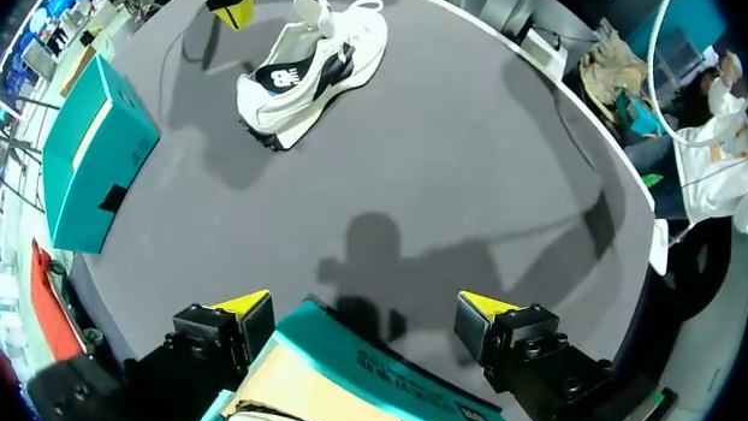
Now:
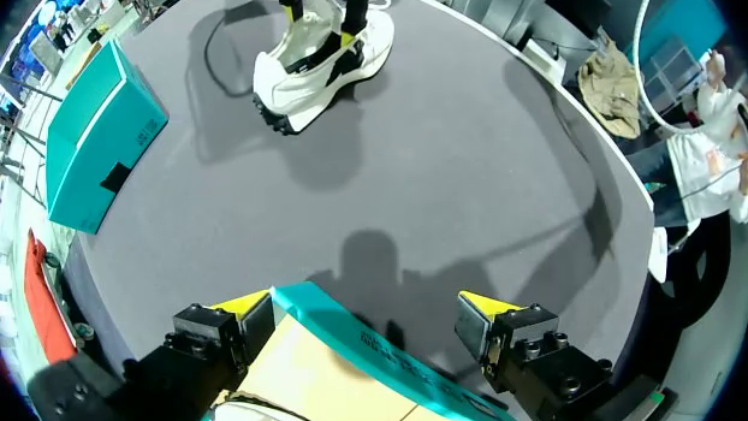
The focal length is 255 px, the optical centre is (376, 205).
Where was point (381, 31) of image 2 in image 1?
[374, 35]
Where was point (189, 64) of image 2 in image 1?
[178, 74]
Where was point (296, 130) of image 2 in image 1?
[286, 147]
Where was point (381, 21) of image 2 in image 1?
[374, 23]
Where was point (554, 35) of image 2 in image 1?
[556, 25]
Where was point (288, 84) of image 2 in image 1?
[272, 106]
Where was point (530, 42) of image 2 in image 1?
[531, 32]
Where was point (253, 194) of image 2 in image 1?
[248, 212]
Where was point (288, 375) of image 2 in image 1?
[291, 385]
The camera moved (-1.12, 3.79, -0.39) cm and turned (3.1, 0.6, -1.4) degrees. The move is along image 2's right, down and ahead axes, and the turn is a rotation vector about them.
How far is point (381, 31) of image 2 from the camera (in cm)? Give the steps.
In image 1: (374, 35)
Lens distortion: too large to triangulate
Depth by eye ~ 35.4 cm
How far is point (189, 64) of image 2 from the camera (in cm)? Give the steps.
In image 1: (178, 74)
Lens distortion: too large to triangulate
Depth by eye ~ 37.9 cm
